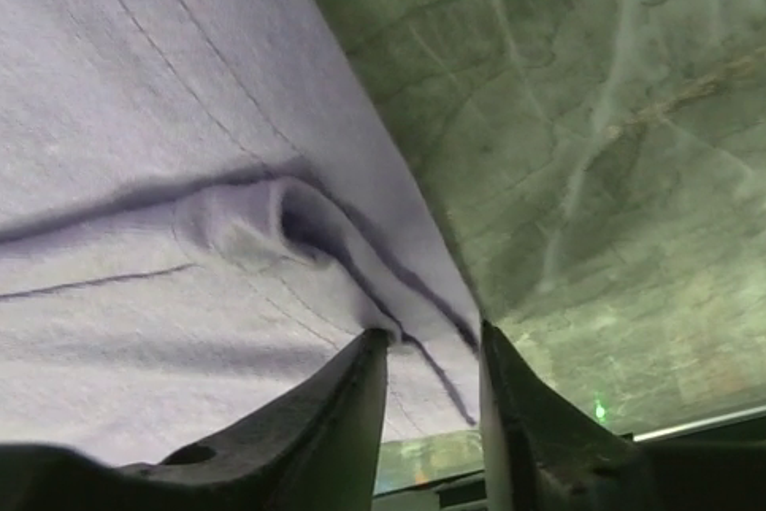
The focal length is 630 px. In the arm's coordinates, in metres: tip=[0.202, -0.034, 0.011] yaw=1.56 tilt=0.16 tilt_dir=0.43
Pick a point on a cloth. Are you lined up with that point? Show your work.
Cloth: at (178, 202)
Where the gripper would land: (431, 339)
Error right in the picture ≈ -0.038 m
Error up in the picture ≈ 0.060 m
Picture right, in the arm's axes = (cos(yaw), sin(yaw)) = (cos(1.56), sin(1.56)) = (0.011, 1.000)
Picture up, in the arm's axes = (-sin(yaw), cos(yaw)) = (-1.000, 0.011)
Move = error right * picture right + error up * picture up = -0.038 * (0.011, 1.000) + 0.060 * (-1.000, 0.011) = (-0.060, -0.037) m
New position = tip + move = (0.202, -0.034) + (-0.060, -0.037) = (0.142, -0.071) m
Length of the move = sqrt((-0.060)^2 + (-0.037)^2) = 0.070 m
Lined up (within 0.02 m)? 0.070 >= 0.02, so no
